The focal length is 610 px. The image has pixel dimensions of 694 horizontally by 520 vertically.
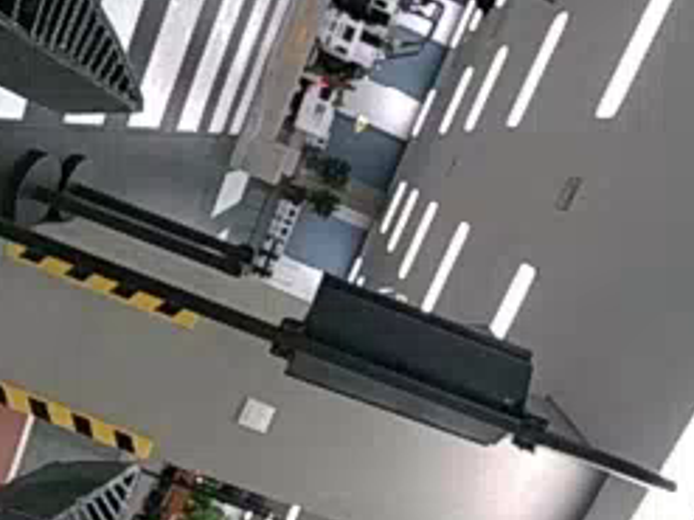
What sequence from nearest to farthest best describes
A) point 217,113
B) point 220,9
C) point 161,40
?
1. point 161,40
2. point 220,9
3. point 217,113

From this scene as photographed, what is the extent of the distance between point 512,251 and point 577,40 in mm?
2016

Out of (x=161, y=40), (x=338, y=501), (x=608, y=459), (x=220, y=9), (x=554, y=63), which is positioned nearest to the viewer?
(x=608, y=459)

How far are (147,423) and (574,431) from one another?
197.9cm

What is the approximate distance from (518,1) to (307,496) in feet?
25.387

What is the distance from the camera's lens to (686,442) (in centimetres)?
219.5

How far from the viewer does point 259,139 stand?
6602mm

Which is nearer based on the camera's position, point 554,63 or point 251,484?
point 251,484

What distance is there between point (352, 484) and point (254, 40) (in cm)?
379.1

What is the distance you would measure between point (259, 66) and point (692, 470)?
4.877 m

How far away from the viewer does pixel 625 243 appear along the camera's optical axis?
3.206 metres

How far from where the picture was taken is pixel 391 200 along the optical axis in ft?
35.464

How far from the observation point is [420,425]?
2.509 m

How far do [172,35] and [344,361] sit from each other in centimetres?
226.2

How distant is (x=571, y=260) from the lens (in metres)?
3.733

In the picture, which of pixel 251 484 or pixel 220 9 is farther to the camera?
pixel 220 9

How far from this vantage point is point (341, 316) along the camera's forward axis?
177.0 cm

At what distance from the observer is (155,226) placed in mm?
2614

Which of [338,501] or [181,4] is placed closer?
[338,501]

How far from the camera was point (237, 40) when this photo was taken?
450.8cm

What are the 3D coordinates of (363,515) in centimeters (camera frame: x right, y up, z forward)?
(7.3, -111.2, 258.9)

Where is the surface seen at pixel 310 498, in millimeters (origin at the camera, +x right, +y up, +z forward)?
(-157, -1028, 2572)

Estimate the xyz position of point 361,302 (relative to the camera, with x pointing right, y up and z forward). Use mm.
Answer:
(42, -125, 1789)
